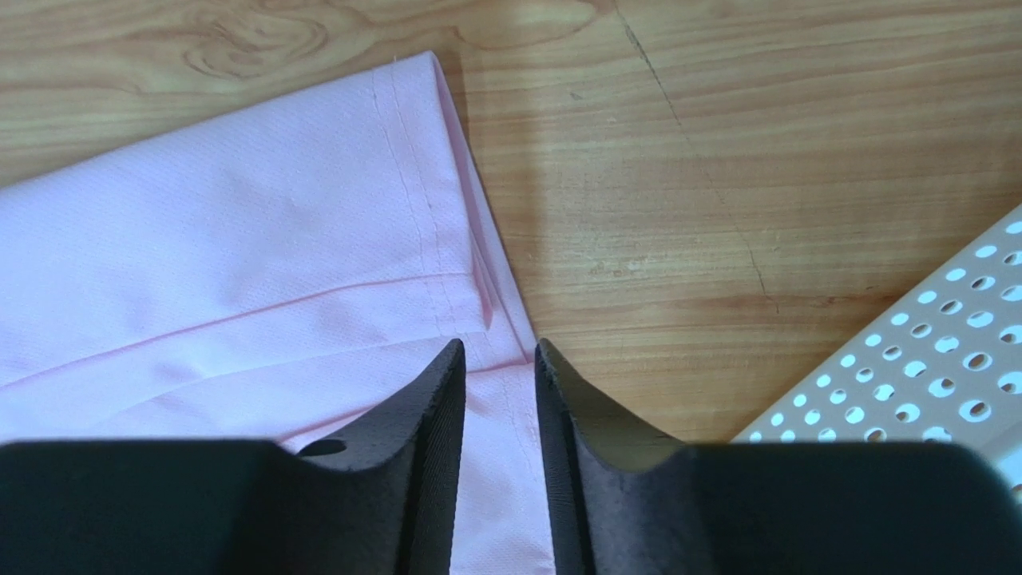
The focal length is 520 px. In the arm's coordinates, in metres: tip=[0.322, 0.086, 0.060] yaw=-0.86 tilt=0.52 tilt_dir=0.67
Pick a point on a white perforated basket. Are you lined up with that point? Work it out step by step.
White perforated basket: pixel (920, 382)
Spot straight below the gripper: (500, 286)
Error right in the image ≈ 0.127 m
Error up in the image ≈ -0.015 m
Image right, in the arm's axes = (cos(yaw), sin(yaw)) = (cos(-0.86), sin(-0.86)) = (0.652, -0.758)
Image up, in the arm's axes = (-sin(yaw), cos(yaw)) = (0.758, 0.652)
Move = error right * image right + error up * image up = 0.127 * (0.652, -0.758) + (-0.015) * (0.758, 0.652) = (0.071, -0.106) m
New position = tip + move = (0.322, 0.086) + (0.071, -0.106) = (0.393, -0.020) m
Length of the move = sqrt(0.071^2 + (-0.106)^2) = 0.128 m
Lined up (within 0.02 m)? 0.128 >= 0.02, so no
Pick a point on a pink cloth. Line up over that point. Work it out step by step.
Pink cloth: pixel (260, 254)
Spot straight below the gripper: (500, 286)
Error right in the image ≈ -0.088 m
Error up in the image ≈ 0.014 m
Image right, in the arm's axes = (cos(yaw), sin(yaw)) = (cos(-0.86), sin(-0.86)) = (0.652, -0.758)
Image up, in the arm's axes = (-sin(yaw), cos(yaw)) = (0.758, 0.652)
Move = error right * image right + error up * image up = -0.088 * (0.652, -0.758) + 0.014 * (0.758, 0.652) = (-0.047, 0.076) m
New position = tip + move = (0.322, 0.086) + (-0.047, 0.076) = (0.275, 0.162) m
Length of the move = sqrt((-0.047)^2 + 0.076^2) = 0.089 m
Lined up before moving (within 0.02 m)? 0.089 >= 0.02, so no
